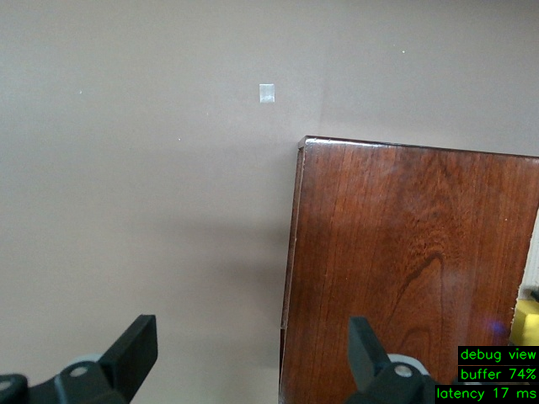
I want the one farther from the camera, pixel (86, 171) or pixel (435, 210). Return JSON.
{"answer": "pixel (86, 171)"}
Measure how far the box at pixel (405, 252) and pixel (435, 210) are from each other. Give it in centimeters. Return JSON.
{"answer_cm": 6}
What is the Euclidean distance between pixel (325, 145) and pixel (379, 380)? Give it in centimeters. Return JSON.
{"answer_cm": 27}
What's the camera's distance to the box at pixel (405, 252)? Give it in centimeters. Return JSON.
{"answer_cm": 36}
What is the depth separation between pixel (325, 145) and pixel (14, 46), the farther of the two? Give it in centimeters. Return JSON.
{"answer_cm": 20}
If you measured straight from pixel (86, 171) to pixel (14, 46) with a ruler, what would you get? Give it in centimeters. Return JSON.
{"answer_cm": 23}
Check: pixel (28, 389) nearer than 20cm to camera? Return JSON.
{"answer": true}
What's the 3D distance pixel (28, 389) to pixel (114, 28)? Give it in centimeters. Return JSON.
{"answer_cm": 58}
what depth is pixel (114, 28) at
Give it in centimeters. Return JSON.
{"answer_cm": 53}
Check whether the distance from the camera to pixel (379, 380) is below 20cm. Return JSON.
{"answer": true}
